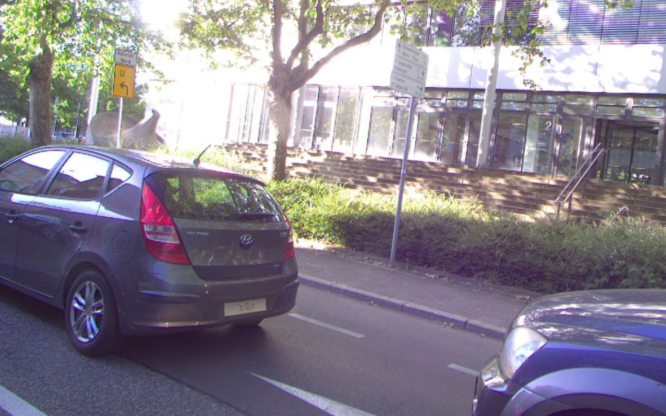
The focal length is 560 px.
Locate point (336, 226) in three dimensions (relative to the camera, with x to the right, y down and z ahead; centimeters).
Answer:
(8, 32, 1025)

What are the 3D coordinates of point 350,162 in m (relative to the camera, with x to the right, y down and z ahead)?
(0.66, -1.58, 20.13)

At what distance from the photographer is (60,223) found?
4612 mm

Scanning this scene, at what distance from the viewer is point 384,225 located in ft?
32.8

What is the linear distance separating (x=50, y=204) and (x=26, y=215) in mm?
201

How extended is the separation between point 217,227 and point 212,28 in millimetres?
8210

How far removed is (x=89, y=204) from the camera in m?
4.43

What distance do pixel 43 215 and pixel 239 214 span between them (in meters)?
1.52

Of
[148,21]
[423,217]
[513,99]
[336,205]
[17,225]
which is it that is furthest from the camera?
[513,99]

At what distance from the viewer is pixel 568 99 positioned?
24.2 metres

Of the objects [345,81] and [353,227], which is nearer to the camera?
[353,227]

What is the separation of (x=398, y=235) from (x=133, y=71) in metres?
8.20

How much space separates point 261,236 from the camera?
4.66 m

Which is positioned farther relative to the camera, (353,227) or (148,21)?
(148,21)

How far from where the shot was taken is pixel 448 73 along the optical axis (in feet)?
75.2

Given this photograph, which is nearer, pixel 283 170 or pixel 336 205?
pixel 336 205

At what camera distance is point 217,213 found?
4.55 meters

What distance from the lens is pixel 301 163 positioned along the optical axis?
21141 mm

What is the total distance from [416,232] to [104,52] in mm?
19425

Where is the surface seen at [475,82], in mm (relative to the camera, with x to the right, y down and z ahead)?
(5877, -4971, 22162)

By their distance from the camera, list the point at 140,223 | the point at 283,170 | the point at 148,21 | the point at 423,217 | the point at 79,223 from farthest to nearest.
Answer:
the point at 148,21 > the point at 283,170 > the point at 423,217 > the point at 79,223 > the point at 140,223

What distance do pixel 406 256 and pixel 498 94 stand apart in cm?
1442

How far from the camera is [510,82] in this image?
2124 cm
